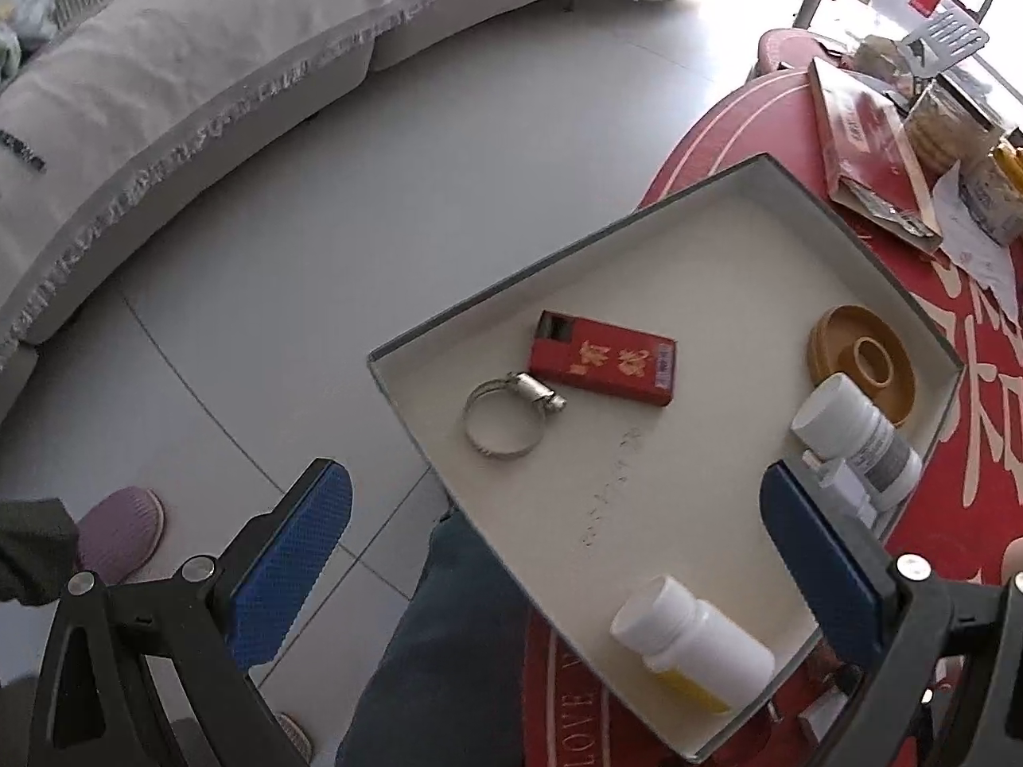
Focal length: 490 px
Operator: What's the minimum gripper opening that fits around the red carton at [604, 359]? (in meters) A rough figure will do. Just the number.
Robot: 0.03
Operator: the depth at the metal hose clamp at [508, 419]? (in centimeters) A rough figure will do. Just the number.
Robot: 21
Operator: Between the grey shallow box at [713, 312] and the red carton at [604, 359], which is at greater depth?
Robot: grey shallow box
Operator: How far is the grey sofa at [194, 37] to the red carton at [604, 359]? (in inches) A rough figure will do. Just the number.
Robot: 26
